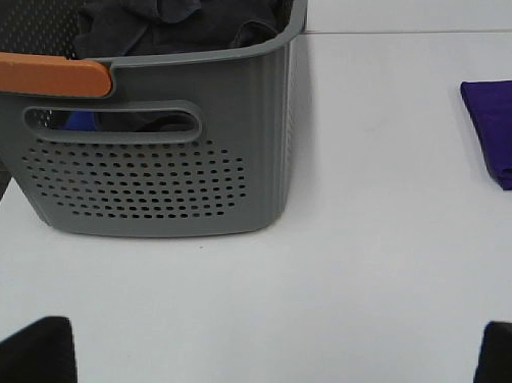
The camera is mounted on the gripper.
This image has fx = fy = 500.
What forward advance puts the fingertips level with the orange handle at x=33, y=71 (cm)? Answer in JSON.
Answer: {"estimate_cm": 22.5}
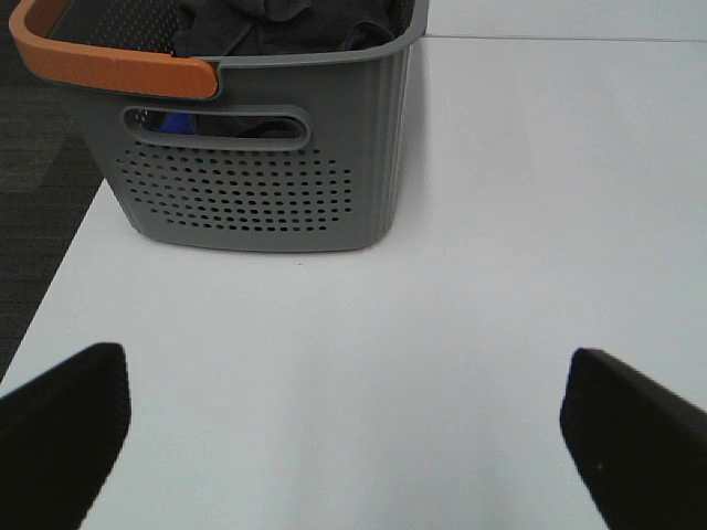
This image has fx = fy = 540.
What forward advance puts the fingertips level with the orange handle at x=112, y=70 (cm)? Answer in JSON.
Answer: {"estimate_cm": 23.8}
